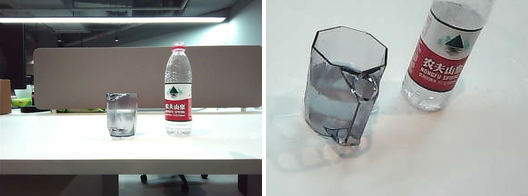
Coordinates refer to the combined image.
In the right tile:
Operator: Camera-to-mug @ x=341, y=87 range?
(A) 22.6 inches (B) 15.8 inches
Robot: B
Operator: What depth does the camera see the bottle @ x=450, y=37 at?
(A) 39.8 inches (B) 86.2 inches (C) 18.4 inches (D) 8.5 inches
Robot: C
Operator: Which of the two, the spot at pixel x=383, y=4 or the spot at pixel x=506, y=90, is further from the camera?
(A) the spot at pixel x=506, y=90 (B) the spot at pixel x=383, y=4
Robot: B
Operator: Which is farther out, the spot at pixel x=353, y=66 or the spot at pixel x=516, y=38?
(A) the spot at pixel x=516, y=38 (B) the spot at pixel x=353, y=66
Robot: A
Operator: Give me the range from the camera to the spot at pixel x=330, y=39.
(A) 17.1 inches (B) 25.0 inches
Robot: A
